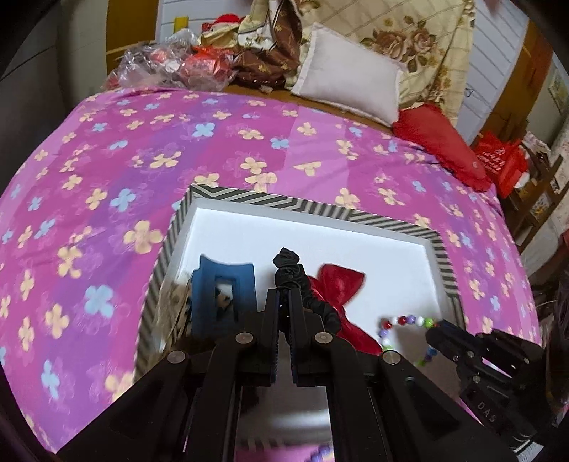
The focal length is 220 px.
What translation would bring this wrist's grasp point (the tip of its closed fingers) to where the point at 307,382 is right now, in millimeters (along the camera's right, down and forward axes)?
(8, 17, -64)

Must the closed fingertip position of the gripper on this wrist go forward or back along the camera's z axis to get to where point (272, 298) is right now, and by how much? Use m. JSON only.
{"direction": "back", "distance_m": 0.021}

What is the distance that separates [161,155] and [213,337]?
28.1 centimetres

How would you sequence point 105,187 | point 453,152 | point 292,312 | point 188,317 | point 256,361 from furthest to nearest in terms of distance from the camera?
point 453,152
point 105,187
point 188,317
point 292,312
point 256,361

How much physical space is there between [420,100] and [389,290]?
92.4 cm

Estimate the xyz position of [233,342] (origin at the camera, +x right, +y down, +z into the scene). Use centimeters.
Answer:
(-2.0, 4.0, 7.6)

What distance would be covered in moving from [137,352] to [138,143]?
1.106 ft

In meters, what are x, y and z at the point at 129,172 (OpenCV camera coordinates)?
(-0.226, -0.097, 0.251)

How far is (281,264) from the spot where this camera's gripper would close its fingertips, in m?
0.021

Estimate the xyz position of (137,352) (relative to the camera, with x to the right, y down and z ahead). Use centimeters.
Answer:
(-10.4, 8.1, 11.3)

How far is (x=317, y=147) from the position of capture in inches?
14.43

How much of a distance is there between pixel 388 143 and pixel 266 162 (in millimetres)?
324

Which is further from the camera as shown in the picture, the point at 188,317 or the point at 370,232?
the point at 370,232

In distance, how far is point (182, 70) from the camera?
487 mm

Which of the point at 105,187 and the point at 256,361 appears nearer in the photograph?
the point at 256,361

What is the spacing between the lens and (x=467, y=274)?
0.282 meters

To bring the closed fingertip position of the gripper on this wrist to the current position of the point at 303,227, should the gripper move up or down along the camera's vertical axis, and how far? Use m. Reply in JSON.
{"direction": "up", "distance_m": 0.048}

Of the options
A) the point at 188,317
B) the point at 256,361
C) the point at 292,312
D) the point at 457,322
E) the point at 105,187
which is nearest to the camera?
the point at 256,361

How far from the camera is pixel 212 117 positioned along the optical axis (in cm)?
37.0

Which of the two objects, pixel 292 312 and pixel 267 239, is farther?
pixel 267 239

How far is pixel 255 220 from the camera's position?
24.3 centimetres

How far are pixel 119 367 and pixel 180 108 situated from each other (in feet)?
1.590

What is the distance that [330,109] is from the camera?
0.618 m

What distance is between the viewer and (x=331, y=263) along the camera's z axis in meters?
0.214

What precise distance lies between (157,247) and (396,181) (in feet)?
1.328

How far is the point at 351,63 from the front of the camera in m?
0.578

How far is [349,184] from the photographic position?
0.317m
